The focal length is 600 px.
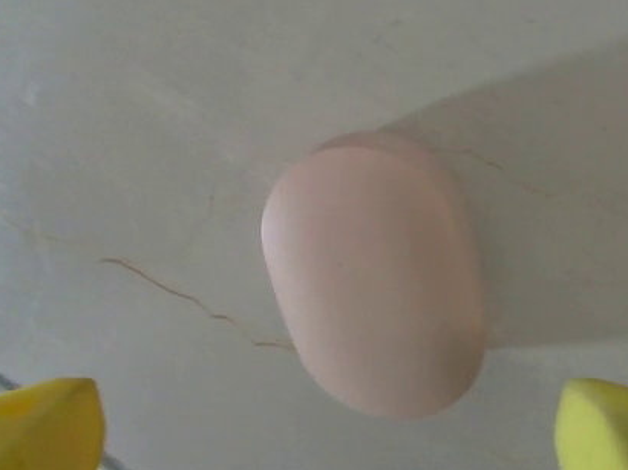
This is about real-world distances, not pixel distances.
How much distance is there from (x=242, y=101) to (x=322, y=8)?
2.8cm

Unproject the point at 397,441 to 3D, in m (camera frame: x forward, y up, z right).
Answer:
(0.159, -0.053, 0.022)

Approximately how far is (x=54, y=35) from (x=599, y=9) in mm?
125

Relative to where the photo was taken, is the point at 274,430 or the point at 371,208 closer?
the point at 371,208

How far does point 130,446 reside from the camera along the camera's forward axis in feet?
0.62

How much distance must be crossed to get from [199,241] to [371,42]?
67mm

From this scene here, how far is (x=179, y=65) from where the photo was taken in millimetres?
141

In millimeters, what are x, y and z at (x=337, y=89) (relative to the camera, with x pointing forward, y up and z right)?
(131, 32, 5)

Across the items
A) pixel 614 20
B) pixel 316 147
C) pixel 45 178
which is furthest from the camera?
pixel 45 178

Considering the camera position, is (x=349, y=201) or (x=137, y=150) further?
(x=137, y=150)

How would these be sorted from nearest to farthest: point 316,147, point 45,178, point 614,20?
1. point 614,20
2. point 316,147
3. point 45,178

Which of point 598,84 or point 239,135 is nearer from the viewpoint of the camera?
point 598,84

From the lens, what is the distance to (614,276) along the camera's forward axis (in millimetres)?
128

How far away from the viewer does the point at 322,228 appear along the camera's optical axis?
0.409 ft

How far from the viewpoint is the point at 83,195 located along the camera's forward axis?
162 mm

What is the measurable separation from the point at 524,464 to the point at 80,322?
12.7cm

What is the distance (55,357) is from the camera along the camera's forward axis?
186mm

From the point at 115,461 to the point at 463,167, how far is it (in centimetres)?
14.3

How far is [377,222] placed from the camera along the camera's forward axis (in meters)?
0.12

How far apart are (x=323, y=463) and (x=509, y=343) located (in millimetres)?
63

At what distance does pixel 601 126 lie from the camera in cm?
11.8

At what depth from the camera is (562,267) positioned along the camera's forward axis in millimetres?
130

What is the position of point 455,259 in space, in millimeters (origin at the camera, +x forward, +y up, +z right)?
(122, -5, 29)
